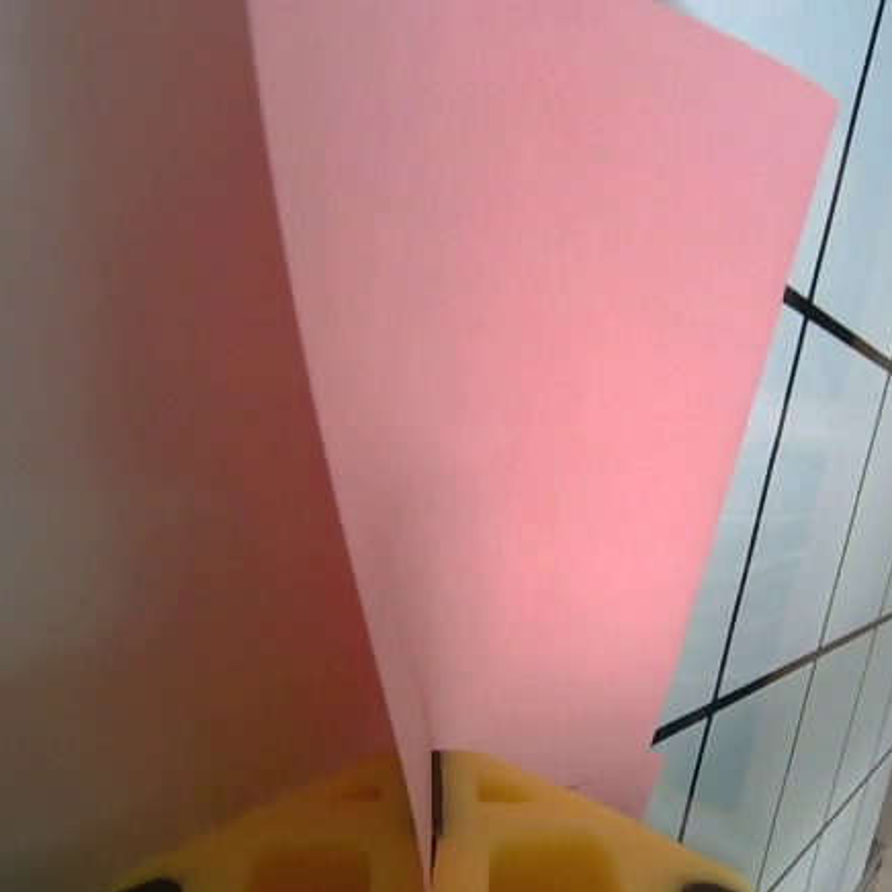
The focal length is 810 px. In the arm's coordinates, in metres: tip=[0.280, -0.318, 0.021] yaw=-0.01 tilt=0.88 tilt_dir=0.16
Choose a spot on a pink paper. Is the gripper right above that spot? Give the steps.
Pink paper: at (543, 199)
Going straight down, the gripper lands at: (367, 755)
Offset right in the image ≈ 0.034 m
Offset up in the image ≈ 0.064 m
Image right, in the arm's axes = (cos(yaw), sin(yaw)) = (cos(-0.01), sin(-0.01)) = (1.000, -0.010)
Image up, in the arm's axes = (-sin(yaw), cos(yaw)) = (0.010, 1.000)
Move = offset right × image right + offset up × image up = 0.034 × (1.000, -0.010) + 0.064 × (0.010, 1.000) = (0.035, 0.064) m
New position = tip + move = (0.280, -0.318) + (0.035, 0.064) = (0.315, -0.254) m
Distance to move = √(0.035² + 0.064²) = 0.073 m
Lined up (within 0.02 m)? 0.073 ≥ 0.02, so no
